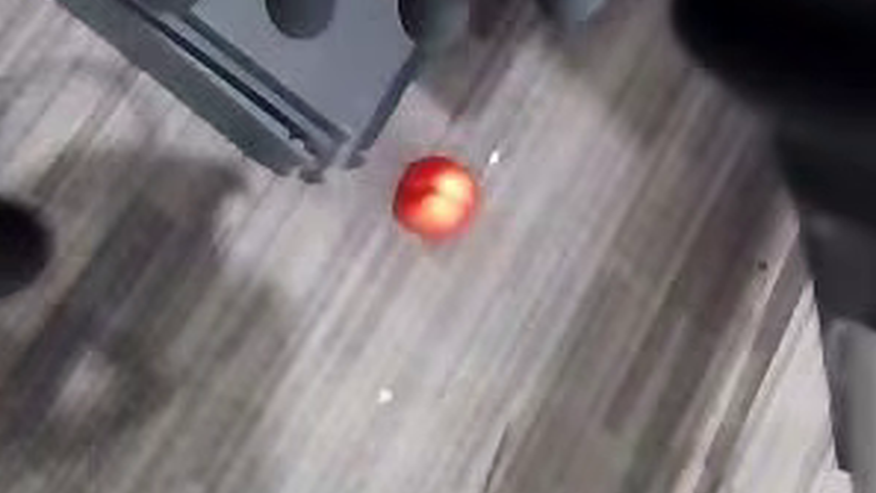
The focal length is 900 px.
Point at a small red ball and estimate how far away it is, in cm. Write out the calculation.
Pixel: (438, 196)
Edge pixels: (418, 235), (455, 161)
Size in the image = sqrt((455 - 418)^2 + (235 - 161)^2) = 83 px
Actual size: about 6.0 cm
Distance = focal length * actual size / size in the image = 900 * 6.0 / 83 = 65.1 cm
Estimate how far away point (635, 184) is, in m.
0.78
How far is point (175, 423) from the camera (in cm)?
61.7
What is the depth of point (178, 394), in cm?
61.8
